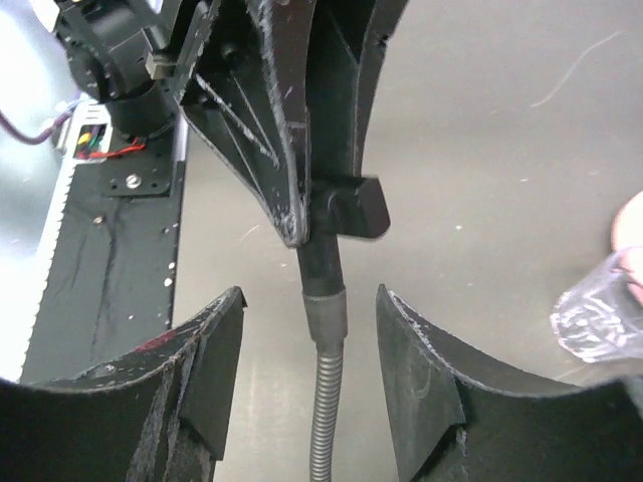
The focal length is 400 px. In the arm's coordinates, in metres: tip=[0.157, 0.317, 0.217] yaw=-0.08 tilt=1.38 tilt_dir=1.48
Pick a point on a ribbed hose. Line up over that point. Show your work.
Ribbed hose: at (329, 360)
Spot straight below the gripper: (306, 329)
Offset right in the image ≈ 0.011 m
Offset up in the image ≈ -0.013 m
Image right, in the arm's axes = (cos(yaw), sin(yaw)) = (cos(-0.08), sin(-0.08)) = (0.997, -0.080)
Image up, in the arm's axes = (-sin(yaw), cos(yaw)) = (0.080, 0.997)
Move = offset right × image right + offset up × image up = 0.011 × (0.997, -0.080) + (-0.013) × (0.080, 0.997) = (0.010, -0.014) m
New position = tip + move = (0.157, 0.317) + (0.010, -0.014) = (0.167, 0.303) m
Length of the move = √(0.010² + (-0.014)²) = 0.017 m
Lined up before the move (within 0.02 m)? 0.017 < 0.02, so yes
